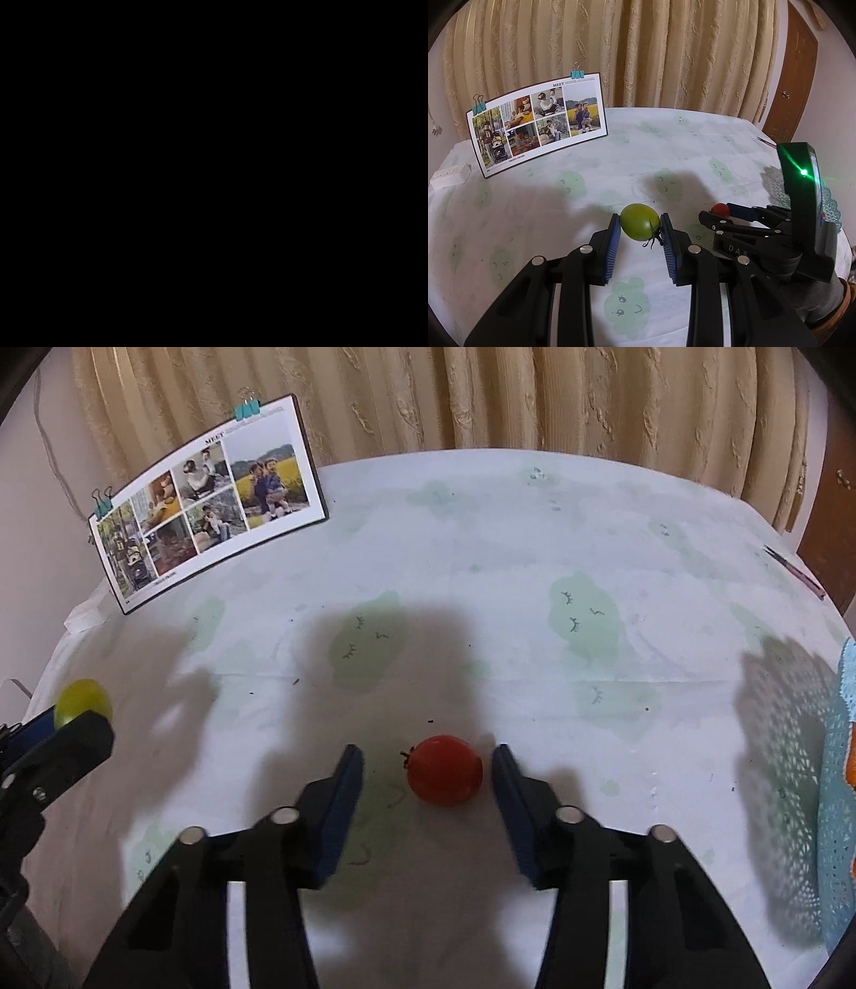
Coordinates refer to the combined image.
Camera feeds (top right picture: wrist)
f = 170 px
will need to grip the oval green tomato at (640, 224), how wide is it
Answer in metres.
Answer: 0.028m
